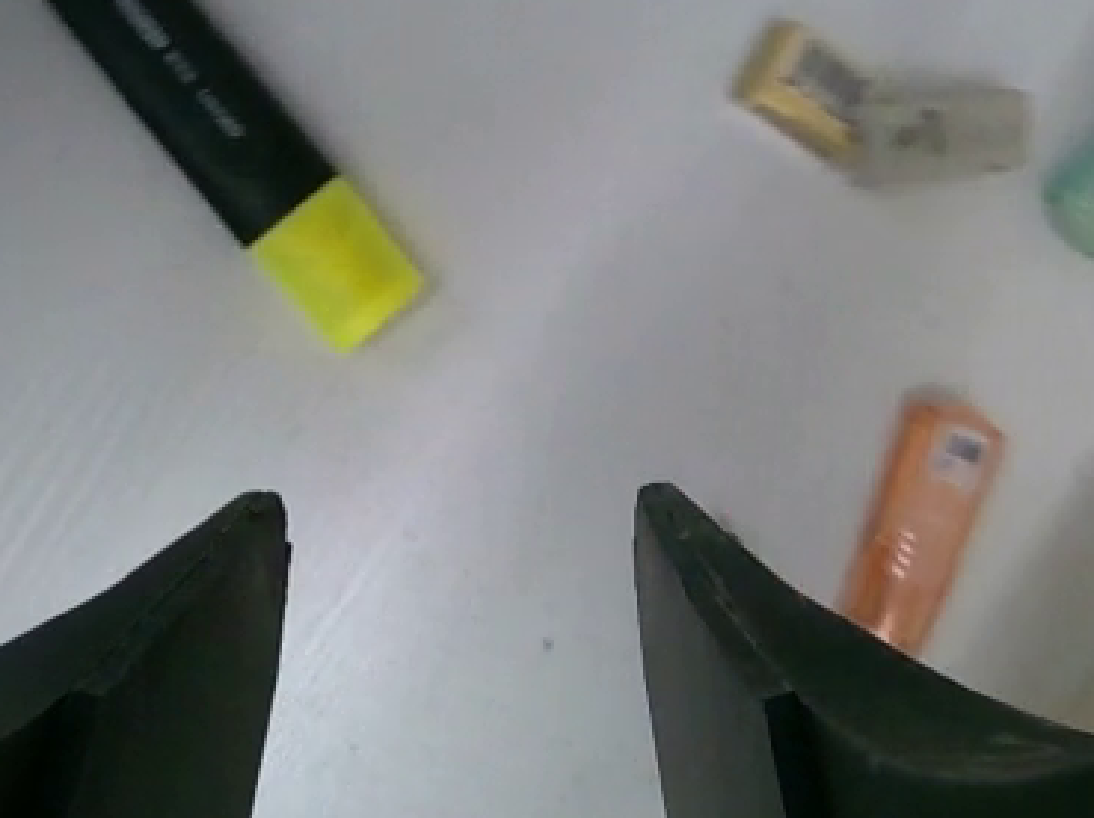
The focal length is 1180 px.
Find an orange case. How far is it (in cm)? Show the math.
Location: (941, 469)
Edge pixels: (873, 505), (968, 539)
Size in pixels = √((968 - 873)² + (539 - 505)²) = 101 px
Real size ≈ 2.7 cm
Depth = focal length × real size / size in pixels = 1180 × 2.7 / 101 = 31.5 cm
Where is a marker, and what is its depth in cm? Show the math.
Location: (262, 173)
Edge pixels: (181, 170), (272, 94)
Size in pixels = √((272 - 181)² + (170 - 94)²) = 119 px
Real size ≈ 2.6 cm
Depth = focal length × real size / size in pixels = 1180 × 2.6 / 119 = 25.8 cm
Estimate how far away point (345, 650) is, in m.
0.28
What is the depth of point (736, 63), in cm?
29.4
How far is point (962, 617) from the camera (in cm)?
32.7
